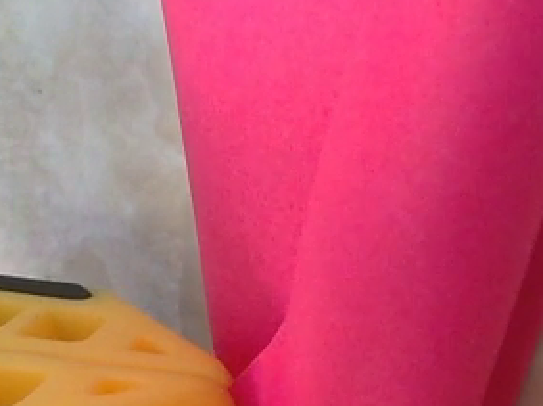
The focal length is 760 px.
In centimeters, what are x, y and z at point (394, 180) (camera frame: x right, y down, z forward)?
(1.3, -0.2, 7.8)

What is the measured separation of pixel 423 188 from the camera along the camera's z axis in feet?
0.249

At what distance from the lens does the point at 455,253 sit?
0.250 feet

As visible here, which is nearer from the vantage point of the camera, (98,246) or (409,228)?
(409,228)

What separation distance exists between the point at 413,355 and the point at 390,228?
0.015 meters

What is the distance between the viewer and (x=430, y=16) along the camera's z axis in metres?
0.073

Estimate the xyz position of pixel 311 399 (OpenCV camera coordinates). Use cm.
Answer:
(0.5, 2.5, 9.4)

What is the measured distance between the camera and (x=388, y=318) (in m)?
0.082

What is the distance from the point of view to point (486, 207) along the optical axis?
73mm

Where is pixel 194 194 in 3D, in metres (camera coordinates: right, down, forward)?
(-0.012, -0.001, 0.126)

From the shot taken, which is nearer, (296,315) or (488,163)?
(488,163)

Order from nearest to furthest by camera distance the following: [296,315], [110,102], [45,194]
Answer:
[296,315], [110,102], [45,194]

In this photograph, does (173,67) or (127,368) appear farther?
(173,67)

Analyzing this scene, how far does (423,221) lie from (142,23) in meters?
0.071

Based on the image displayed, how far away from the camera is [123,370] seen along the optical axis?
0.101 metres

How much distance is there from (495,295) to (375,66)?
0.089ft

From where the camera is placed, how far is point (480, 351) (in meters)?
0.079

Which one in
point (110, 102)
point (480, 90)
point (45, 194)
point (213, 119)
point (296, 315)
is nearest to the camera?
point (480, 90)

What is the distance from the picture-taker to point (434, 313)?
79 millimetres

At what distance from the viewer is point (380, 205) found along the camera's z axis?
80mm

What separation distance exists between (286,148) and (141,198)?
0.047m

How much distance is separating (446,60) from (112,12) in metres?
0.081
